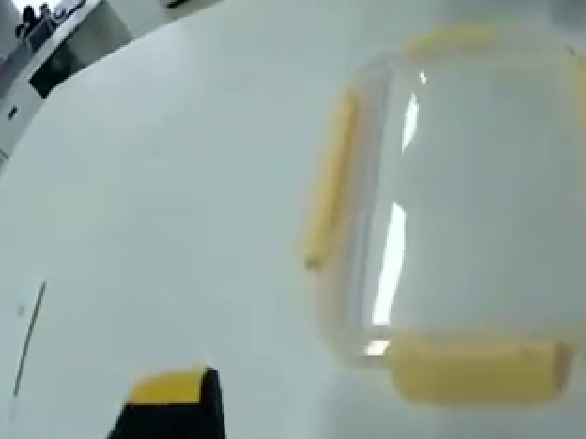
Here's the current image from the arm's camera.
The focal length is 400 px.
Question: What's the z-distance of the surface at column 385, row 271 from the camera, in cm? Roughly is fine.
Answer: 17 cm

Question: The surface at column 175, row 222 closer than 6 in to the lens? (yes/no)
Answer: no

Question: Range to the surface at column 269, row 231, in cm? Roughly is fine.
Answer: 23 cm

